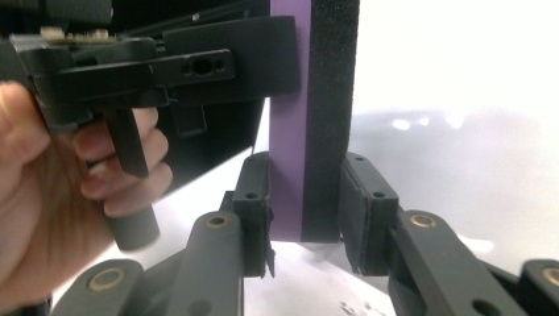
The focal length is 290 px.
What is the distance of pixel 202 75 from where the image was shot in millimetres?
82

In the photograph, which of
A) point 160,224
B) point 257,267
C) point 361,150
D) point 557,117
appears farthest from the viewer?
point 160,224

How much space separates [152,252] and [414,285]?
0.33 metres

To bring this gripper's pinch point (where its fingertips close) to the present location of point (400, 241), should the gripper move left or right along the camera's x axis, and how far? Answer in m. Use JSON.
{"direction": "right", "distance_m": 0.020}

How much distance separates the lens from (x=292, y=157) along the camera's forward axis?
9.7 cm

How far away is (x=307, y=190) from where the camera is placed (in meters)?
0.10

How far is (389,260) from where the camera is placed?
0.241 feet

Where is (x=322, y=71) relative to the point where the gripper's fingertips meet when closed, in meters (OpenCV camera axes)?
(0.005, -0.034, -0.023)

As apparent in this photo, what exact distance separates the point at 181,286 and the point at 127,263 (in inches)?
0.61

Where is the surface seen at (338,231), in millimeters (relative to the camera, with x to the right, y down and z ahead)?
(21, 26, 101)

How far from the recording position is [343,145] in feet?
0.31

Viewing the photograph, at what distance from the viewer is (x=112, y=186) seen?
0.14m

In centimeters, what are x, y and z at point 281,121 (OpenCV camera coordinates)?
(0.1, -1.2, 9.4)

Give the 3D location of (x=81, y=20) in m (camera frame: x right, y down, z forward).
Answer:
(-0.099, -0.069, 0.142)

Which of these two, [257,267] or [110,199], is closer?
[257,267]

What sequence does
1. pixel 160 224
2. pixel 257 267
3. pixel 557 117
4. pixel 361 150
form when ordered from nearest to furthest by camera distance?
1. pixel 257 267
2. pixel 557 117
3. pixel 361 150
4. pixel 160 224

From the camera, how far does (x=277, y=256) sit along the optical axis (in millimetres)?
259

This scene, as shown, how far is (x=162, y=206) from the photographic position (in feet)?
1.48

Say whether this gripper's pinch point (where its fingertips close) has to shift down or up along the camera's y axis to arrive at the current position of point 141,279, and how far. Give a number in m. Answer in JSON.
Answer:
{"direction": "down", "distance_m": 0.018}

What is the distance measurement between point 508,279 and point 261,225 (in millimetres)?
56

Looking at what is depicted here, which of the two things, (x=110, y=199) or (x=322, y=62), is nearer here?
(x=322, y=62)

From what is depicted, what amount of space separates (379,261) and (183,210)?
14.77 inches

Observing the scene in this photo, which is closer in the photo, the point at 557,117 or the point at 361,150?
the point at 557,117

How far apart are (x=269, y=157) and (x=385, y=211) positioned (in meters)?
0.04

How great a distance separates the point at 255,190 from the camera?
77 millimetres

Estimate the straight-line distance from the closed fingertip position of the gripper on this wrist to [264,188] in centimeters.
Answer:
3.6
